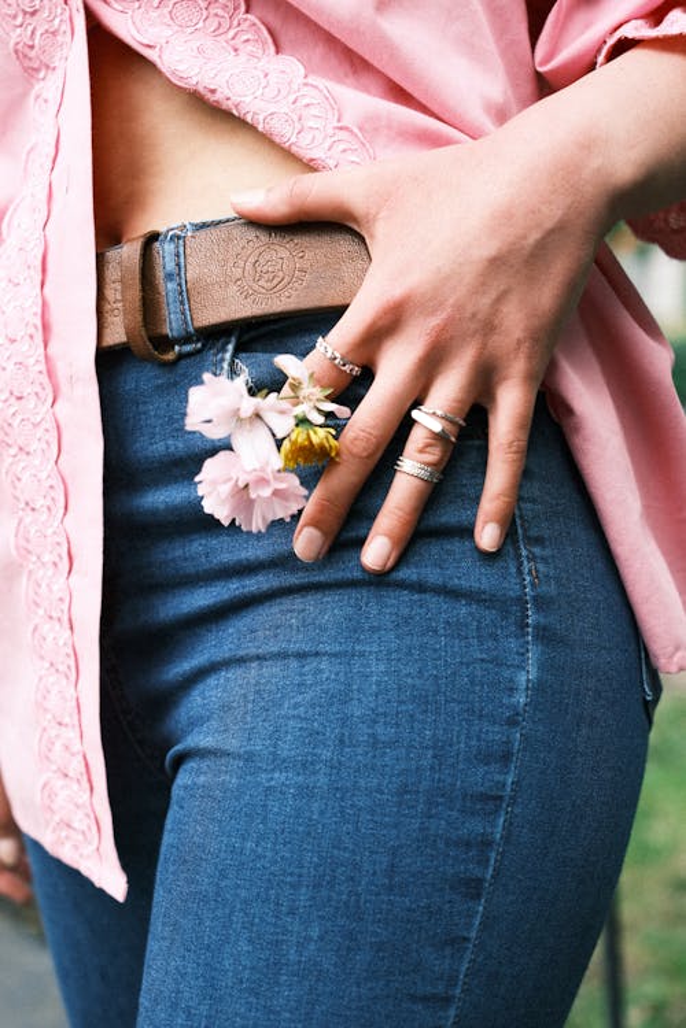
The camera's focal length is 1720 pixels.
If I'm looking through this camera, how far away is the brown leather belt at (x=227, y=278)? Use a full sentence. From where the picture was taken, the brown leather belt at (x=227, y=278) is about 631 millimeters away.
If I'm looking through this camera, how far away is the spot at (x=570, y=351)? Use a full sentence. From where the picture was taken, the spot at (x=570, y=351) is about 658 millimeters away.
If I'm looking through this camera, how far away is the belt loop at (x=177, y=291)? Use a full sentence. From where the picture was taken, the belt loop at (x=177, y=291) is about 636 millimeters away.
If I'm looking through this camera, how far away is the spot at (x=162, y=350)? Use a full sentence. From where the picture was taken, the spot at (x=162, y=350) is about 653 millimeters away.
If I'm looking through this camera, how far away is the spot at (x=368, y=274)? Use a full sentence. From where the picture was taken, the spot at (x=368, y=274) is about 615 millimeters away.
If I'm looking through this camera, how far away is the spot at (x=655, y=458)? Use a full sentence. From where the picture was taken, the spot at (x=655, y=458) is about 691 millimeters away.
